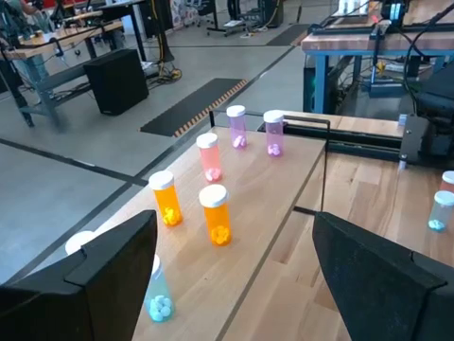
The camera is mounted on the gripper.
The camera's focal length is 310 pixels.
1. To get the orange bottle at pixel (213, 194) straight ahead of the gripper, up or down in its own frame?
Shift down.
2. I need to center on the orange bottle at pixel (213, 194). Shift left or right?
I'd say left.
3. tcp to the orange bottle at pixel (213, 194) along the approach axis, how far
Estimated 16.8 cm.
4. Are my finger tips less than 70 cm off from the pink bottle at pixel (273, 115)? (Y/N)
Y
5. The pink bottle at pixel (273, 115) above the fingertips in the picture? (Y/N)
Y.
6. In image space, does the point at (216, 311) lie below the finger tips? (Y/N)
Y.
